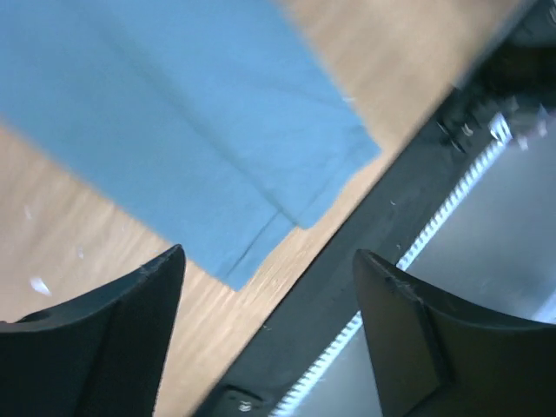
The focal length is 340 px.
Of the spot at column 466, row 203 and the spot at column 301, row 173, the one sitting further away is the spot at column 466, row 203.
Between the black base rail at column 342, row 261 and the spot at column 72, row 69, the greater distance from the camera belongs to the black base rail at column 342, row 261.
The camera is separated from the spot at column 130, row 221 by 0.33 metres.
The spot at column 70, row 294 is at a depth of 0.33 metres.
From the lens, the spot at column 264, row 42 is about 0.32 metres away.
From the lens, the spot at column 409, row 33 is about 0.37 metres away.
